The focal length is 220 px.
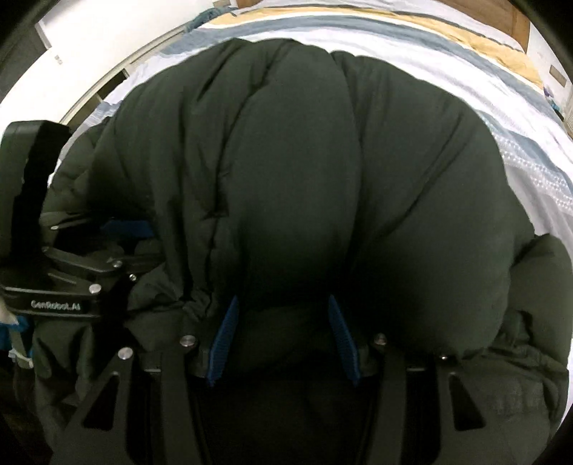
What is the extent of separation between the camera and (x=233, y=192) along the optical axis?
0.092 meters

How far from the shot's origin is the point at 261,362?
9.5 centimetres

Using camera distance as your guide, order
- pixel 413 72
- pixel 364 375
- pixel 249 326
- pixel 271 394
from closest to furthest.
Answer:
pixel 364 375, pixel 271 394, pixel 249 326, pixel 413 72

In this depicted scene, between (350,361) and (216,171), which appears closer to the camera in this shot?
(350,361)

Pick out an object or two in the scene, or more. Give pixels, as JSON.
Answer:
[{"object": "wooden headboard", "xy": [519, 21]}, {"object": "bed cover", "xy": [394, 28]}]

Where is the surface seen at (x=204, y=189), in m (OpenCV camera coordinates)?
(-0.037, -0.024, 0.096)

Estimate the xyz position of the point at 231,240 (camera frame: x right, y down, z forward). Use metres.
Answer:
(-0.024, 0.000, 0.098)

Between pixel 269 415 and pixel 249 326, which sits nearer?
pixel 269 415

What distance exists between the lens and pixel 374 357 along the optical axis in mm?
67

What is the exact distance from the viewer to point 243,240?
97 millimetres

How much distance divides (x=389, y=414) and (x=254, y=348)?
0.074m

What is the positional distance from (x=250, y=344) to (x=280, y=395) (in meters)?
0.030

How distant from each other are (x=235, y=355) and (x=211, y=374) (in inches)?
1.47

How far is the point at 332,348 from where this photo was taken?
0.328 feet

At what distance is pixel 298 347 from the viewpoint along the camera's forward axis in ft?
0.332

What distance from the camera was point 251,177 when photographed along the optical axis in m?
0.089

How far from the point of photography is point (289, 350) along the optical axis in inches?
3.93
